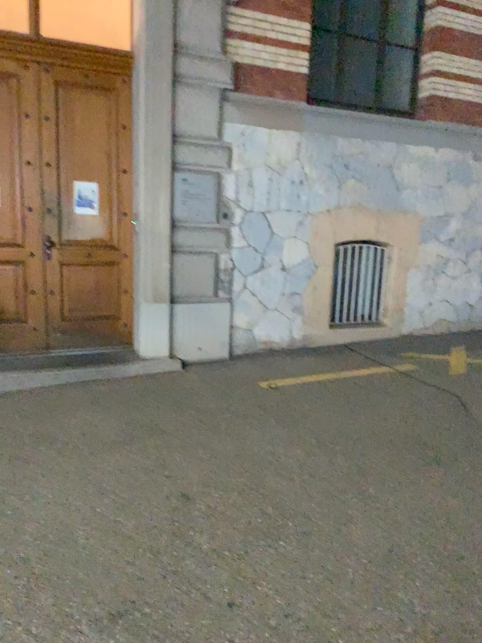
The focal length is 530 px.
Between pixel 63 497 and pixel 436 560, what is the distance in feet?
6.43

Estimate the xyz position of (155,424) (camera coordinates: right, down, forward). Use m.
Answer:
(-0.62, 0.81, 3.94)

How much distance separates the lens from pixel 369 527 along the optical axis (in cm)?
272

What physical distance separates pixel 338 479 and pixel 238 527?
2.56 feet

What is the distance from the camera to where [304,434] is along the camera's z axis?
382 centimetres

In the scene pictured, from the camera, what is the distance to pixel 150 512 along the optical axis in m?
2.82

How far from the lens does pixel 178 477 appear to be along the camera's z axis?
126 inches

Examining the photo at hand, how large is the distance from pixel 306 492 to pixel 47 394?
2.54m

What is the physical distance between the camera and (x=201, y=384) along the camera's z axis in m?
4.81

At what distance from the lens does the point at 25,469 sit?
324cm

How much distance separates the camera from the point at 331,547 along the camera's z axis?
8.39 ft

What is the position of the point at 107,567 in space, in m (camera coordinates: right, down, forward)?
(-0.59, 1.13, 2.38)

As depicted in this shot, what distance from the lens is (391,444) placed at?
145 inches

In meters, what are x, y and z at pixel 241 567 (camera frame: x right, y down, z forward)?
(0.00, 1.14, 2.39)

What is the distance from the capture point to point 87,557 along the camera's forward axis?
2447 mm

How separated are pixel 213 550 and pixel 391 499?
1.09 metres
